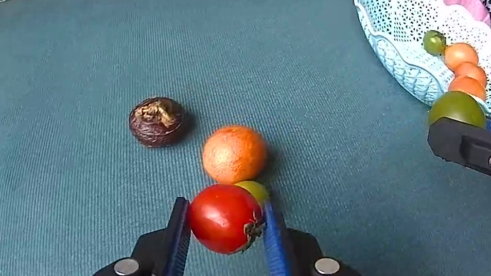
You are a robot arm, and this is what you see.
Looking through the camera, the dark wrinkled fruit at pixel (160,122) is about 20.7 centimeters away.
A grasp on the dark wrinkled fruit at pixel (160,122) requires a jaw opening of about 3.9 centimeters.
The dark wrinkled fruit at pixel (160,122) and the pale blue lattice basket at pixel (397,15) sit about 30.0 centimeters from each other.
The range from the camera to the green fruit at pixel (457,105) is 12.1 centimeters.
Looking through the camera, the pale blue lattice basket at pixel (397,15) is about 31.7 centimeters away.
